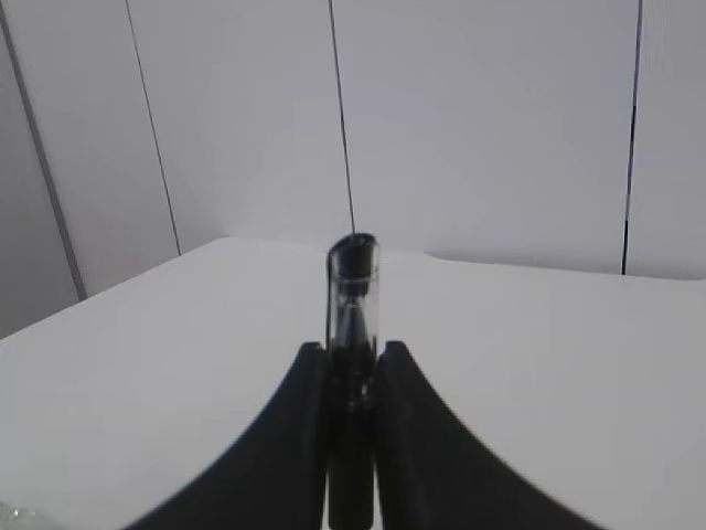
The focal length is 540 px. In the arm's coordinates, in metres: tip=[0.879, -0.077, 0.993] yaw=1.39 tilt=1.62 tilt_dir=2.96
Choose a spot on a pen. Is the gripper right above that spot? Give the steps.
Pen: pixel (353, 330)
Spot straight below the gripper: (349, 357)
Error right in the picture ≈ 0.002 m
Error up in the picture ≈ -0.009 m (as if seen from straight overhead; perspective puts the point's pixel above the landing spot)
Picture right, in the arm's axes = (cos(yaw), sin(yaw)) = (cos(1.39), sin(1.39)) = (0.180, 0.984)
Picture up, in the arm's axes = (-sin(yaw), cos(yaw)) = (-0.984, 0.180)
Move = error right · picture right + error up · picture up = 0.002 · (0.180, 0.984) + (-0.009) · (-0.984, 0.180) = (0.009, 0.000) m
Target = tip + move = (0.879, -0.077) + (0.009, 0.000) = (0.888, -0.077) m
Distance to move = √(0.009² + 0.000²) = 0.009 m
Lined up (within 0.02 m)? 0.009 < 0.02, so yes
